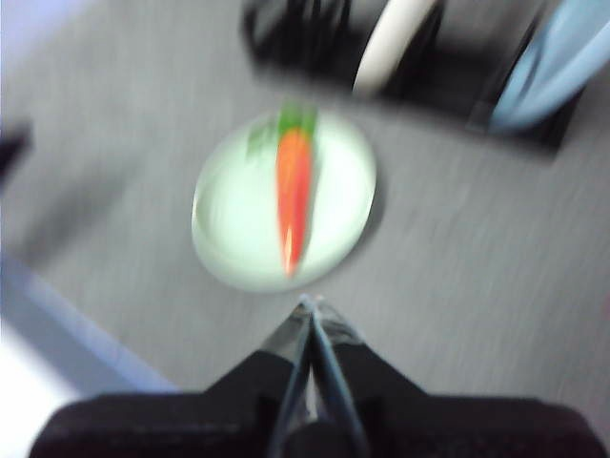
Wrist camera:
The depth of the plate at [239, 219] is 19 in.
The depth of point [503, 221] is 17 in.
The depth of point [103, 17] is 30 in.
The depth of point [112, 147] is 23 in.
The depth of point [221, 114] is 23 in.
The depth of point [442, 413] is 2 in.
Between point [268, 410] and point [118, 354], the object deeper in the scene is point [118, 354].
